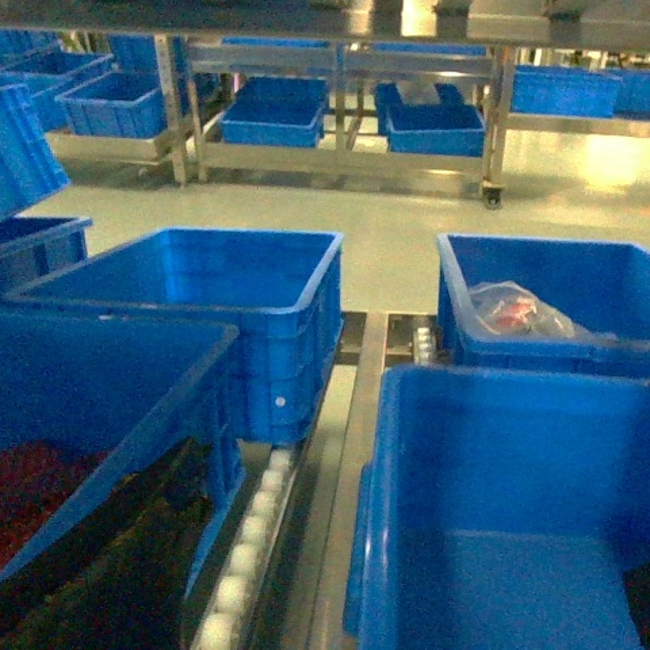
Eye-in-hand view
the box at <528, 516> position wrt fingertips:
Right: 0.112 m, down: 0.309 m and forward: 0.256 m
